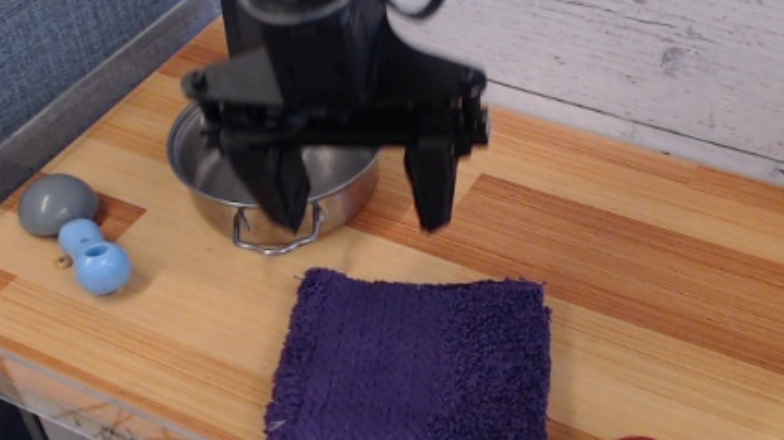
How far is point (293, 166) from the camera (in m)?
0.415
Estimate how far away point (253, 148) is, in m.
0.379
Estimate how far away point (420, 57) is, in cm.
36.9
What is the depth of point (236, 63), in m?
0.378
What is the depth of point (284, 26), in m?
0.324
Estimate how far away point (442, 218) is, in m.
0.402
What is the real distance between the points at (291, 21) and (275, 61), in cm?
2.9
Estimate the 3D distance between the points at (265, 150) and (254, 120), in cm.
1.1
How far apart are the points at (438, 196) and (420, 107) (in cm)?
3.1
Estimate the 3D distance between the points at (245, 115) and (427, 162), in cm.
6.4
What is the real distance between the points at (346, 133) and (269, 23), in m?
0.065
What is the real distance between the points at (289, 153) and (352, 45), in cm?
7.9
